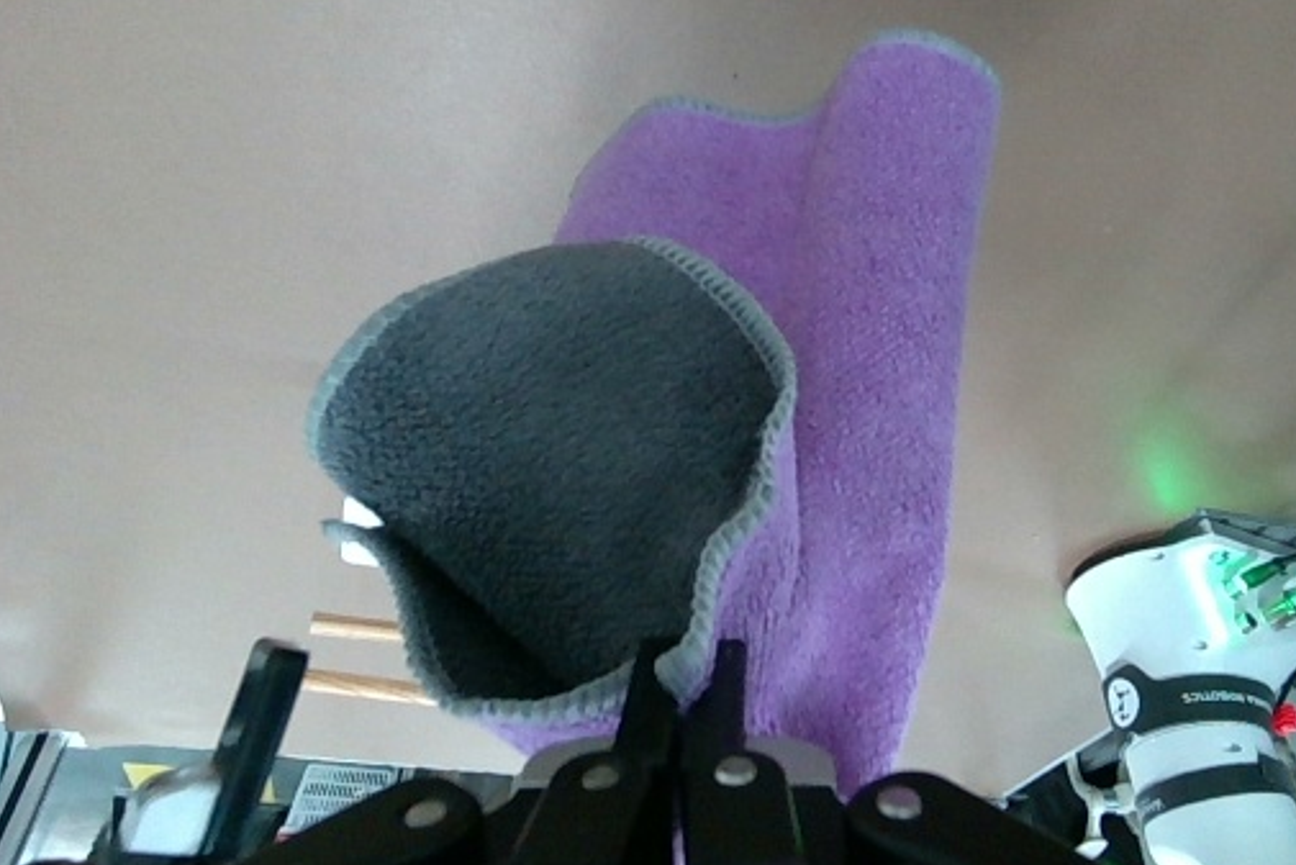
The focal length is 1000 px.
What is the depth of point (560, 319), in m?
0.211
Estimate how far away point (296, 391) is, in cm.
66.4
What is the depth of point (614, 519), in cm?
20.6
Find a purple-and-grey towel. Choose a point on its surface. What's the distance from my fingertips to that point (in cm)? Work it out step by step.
Where the fingertips would meet: at (695, 686), depth ≈ 16.4 cm
Purple-and-grey towel: at (665, 422), depth ≈ 20.7 cm
Ahead = object depth − fingertip depth = 20.7 − 16.4 = 4.3 cm
Right of the fingertips ≈ -0.9 cm
Down from the fingertips ≈ -3.9 cm
Total distance = √(ahead² + right² + down²) = √(4.3² + (-0.9)² + (-3.9)²) = 5.9 cm
